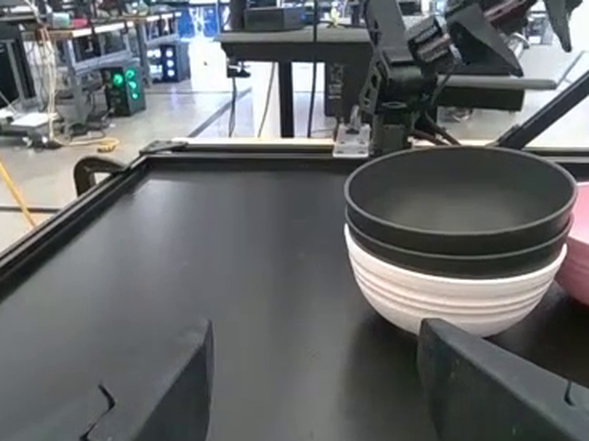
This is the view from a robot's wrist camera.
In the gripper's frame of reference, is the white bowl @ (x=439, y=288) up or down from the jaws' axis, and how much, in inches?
The up/down offset of the white bowl @ (x=439, y=288) from the tool axis, in the gripper's frame, is 2.6 in down.

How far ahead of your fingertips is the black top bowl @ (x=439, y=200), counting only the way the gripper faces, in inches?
Approximately 12.5 in.

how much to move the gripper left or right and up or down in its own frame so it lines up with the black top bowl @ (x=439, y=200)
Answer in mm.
Move 126 mm to the right and 46 mm down.

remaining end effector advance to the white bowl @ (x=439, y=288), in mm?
Approx. 185 mm.

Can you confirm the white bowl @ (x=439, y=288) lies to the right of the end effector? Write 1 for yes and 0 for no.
1

